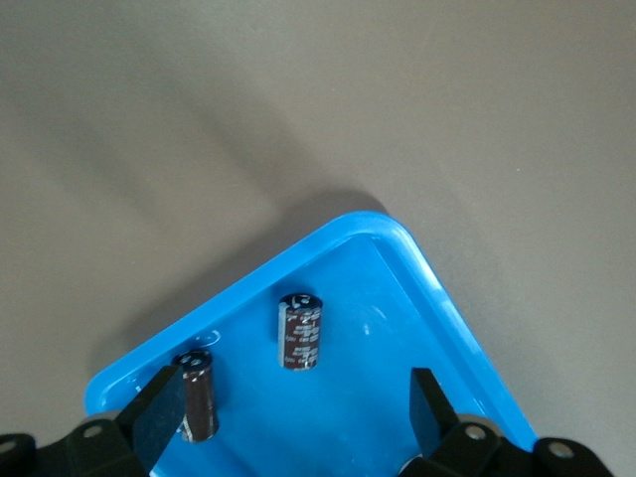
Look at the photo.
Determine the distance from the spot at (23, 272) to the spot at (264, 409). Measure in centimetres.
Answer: 20.5
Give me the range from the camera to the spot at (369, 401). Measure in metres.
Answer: 0.305
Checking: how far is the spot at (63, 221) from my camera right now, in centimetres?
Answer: 26.3
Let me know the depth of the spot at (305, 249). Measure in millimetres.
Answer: 237
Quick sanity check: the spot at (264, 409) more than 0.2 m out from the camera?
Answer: Yes.
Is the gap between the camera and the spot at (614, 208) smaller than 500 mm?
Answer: Yes.
